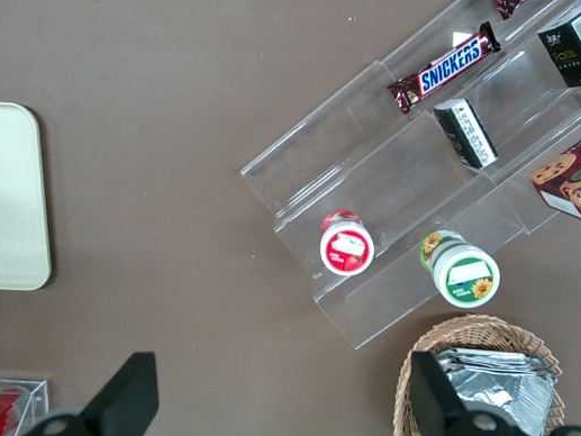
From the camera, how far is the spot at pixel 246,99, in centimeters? 58 cm
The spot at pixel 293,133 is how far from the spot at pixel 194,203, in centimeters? 17 cm
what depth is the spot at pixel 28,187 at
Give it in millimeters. 616 mm
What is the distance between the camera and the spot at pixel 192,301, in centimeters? 65 cm
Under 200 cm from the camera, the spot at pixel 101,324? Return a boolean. True
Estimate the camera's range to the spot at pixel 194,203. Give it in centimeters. 61 cm
